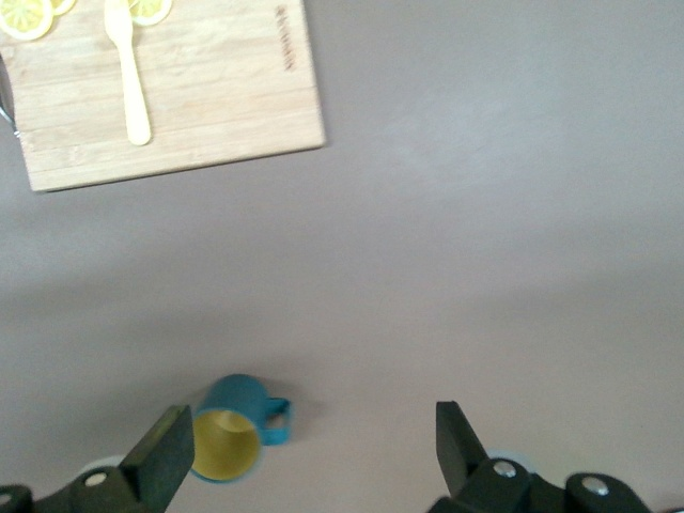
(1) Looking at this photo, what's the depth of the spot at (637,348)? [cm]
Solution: 52 cm
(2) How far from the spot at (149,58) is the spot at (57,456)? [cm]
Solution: 48 cm
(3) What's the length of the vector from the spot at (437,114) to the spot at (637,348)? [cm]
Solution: 39 cm
